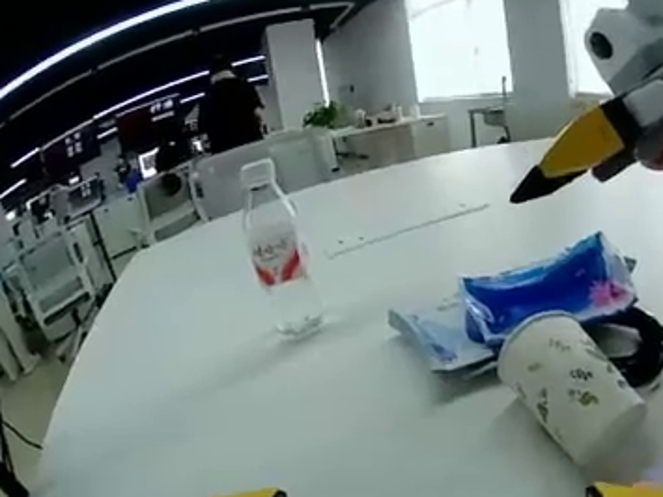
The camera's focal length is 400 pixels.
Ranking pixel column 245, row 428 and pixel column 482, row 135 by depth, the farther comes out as pixel column 482, row 135.
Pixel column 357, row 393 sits 29.3 centimetres from the camera.
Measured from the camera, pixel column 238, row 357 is 39.1 centimetres away.
